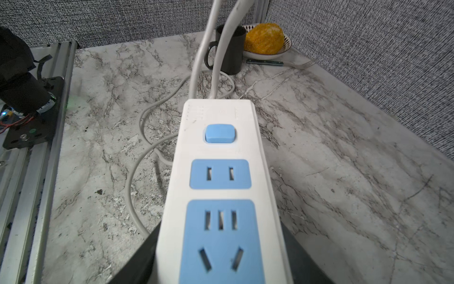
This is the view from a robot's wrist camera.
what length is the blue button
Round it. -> 0.02 metres
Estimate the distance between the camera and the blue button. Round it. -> 0.11 metres
